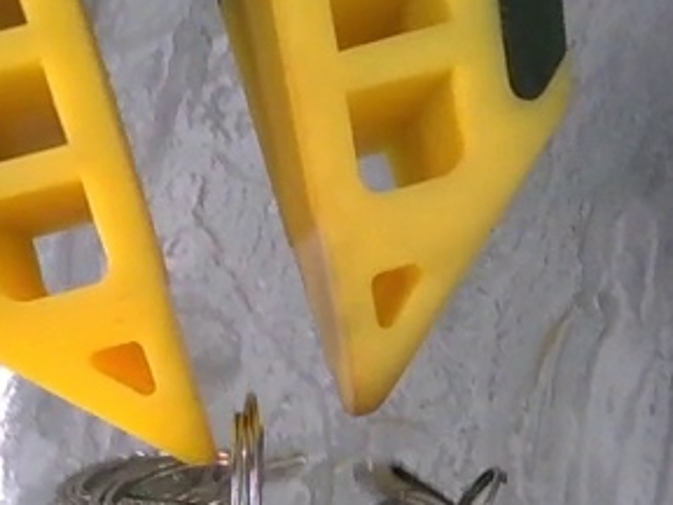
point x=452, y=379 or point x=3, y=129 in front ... point x=3, y=129
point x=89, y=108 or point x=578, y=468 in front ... point x=89, y=108
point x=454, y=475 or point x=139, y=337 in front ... point x=139, y=337
